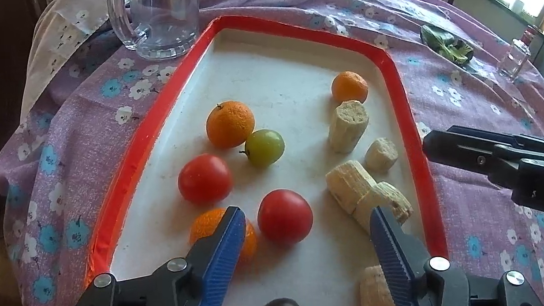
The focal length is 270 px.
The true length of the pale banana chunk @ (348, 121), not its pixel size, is 4 centimetres.
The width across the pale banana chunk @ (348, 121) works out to 3 centimetres.
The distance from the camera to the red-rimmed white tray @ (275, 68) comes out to 28 centimetres.
